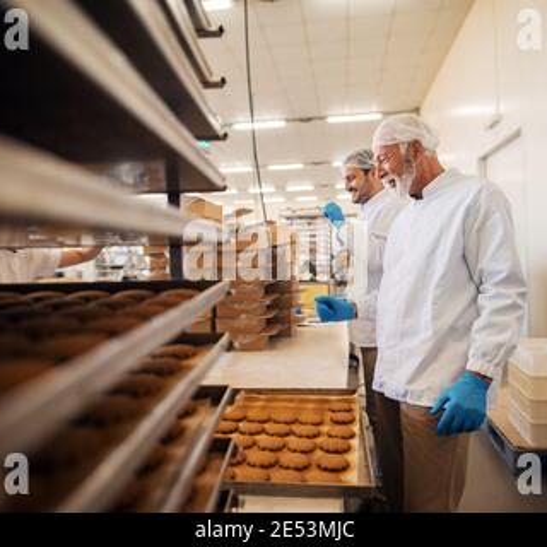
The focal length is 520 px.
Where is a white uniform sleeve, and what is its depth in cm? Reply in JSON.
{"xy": [494, 282], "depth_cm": 135.6}
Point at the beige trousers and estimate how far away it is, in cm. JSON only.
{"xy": [431, 464], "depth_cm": 143.3}
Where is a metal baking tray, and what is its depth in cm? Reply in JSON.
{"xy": [141, 438], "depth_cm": 72.1}
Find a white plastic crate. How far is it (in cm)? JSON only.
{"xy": [541, 385], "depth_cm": 214.6}
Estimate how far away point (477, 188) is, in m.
1.420
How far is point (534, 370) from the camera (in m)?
2.146
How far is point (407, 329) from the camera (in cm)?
149.8
